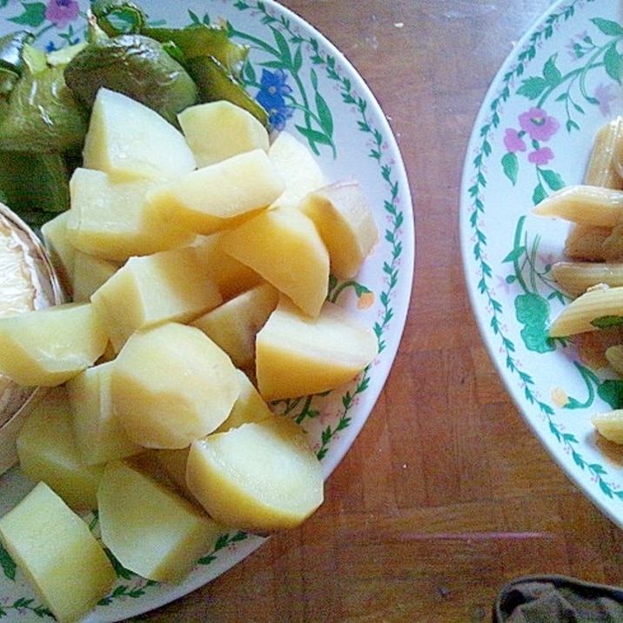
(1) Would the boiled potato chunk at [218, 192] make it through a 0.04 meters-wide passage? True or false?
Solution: True
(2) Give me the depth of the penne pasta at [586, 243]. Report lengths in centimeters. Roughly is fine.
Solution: ~47 centimeters
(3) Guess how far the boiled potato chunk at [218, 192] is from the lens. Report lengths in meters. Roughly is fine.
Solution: ~0.41 meters
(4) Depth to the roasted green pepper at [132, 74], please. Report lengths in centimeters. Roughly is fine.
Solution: ~45 centimeters
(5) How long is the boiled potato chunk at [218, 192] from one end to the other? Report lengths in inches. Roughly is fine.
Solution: ~2 inches
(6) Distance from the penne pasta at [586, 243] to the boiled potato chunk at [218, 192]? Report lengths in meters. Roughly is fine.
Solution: ~0.15 meters
